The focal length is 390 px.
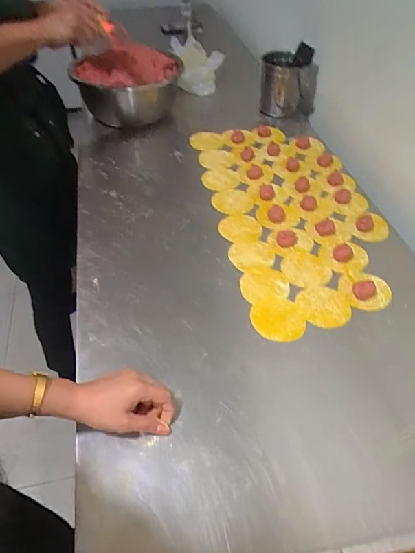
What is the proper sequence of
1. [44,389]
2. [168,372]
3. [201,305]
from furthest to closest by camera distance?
[201,305] → [168,372] → [44,389]

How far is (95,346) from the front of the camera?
570 millimetres

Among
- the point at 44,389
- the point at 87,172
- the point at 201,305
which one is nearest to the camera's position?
the point at 44,389

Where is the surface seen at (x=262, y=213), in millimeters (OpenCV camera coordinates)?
(108, -124, 767)

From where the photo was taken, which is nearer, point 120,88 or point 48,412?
point 48,412

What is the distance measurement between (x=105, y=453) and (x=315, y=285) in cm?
40.5

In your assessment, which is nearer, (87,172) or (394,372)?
(394,372)

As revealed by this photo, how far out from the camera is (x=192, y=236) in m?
0.74

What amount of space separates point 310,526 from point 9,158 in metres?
0.91

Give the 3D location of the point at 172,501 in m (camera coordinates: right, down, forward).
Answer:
(-0.040, 0.256, 0.442)

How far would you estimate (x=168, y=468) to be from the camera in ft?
1.53

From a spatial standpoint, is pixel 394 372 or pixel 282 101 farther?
pixel 282 101

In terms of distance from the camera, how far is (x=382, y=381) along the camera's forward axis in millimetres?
543

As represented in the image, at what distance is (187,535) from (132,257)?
0.44 metres

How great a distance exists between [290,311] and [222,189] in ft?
1.13

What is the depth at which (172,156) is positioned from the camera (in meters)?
0.91

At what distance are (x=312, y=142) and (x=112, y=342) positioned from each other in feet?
2.18

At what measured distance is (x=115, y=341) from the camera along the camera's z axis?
0.58 m

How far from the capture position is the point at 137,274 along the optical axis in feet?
2.23

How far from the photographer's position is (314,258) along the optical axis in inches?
27.31

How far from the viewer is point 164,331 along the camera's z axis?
0.60 metres

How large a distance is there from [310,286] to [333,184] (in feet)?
0.97

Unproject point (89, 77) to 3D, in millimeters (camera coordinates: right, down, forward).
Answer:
(-322, -545, 1059)
